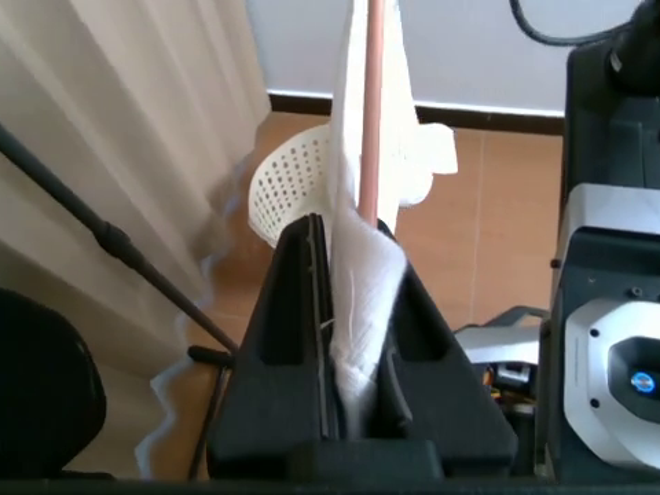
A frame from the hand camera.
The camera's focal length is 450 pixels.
Which sits further from the lens, the spot at (469,36) or the spot at (83,274)? The spot at (469,36)
What depth does the camera see the spot at (194,234) at? Give it in feet. Roughly 4.1 feet
Depth of the spot at (255,145) from the viewer? Give it in feet. Roughly 5.3 feet
